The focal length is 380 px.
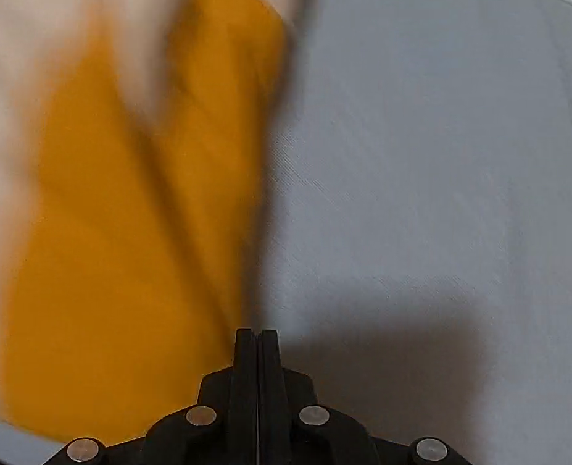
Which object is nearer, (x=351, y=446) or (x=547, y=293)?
(x=351, y=446)

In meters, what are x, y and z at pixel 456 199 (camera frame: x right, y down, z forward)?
(0.092, -0.018, 0.190)

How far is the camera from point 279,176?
0.637 feet

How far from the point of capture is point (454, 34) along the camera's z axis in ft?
0.70

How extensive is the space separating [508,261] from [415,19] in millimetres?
163

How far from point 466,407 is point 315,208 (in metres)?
0.13

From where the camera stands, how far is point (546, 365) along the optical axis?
0.558ft

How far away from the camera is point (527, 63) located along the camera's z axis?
208mm

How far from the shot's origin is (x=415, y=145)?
197mm

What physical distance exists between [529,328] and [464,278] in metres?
0.05

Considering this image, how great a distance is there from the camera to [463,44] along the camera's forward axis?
21.1cm

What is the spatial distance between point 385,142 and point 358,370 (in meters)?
0.12

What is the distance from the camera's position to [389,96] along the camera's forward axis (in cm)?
20.3

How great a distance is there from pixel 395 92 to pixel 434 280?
4.19 inches

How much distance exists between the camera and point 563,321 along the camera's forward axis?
175mm

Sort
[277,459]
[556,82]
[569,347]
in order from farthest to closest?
[556,82], [569,347], [277,459]

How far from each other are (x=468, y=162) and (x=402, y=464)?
0.17 m

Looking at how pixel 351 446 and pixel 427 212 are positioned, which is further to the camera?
pixel 427 212

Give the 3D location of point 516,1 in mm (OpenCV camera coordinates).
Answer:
(190, -184, 221)

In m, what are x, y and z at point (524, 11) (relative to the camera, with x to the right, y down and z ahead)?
(0.194, -0.174, 0.219)

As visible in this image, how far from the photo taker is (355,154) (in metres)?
0.20

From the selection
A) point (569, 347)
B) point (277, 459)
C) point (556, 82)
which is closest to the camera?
point (277, 459)

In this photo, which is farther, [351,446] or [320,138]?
[320,138]
